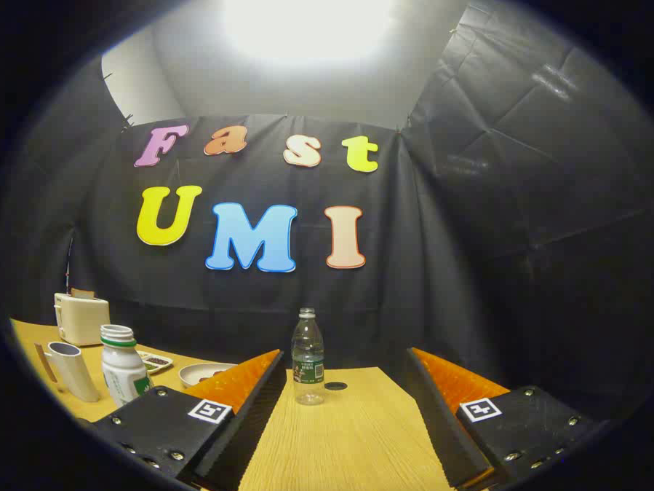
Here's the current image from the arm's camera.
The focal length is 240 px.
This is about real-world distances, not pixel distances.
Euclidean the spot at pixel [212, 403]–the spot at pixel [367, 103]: 73 in.
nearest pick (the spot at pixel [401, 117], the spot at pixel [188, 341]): The spot at pixel [188, 341].
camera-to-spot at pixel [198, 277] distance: 32 in.
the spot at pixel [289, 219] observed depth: 36 in.
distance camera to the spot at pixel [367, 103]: 55 in.
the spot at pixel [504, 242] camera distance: 22 in.
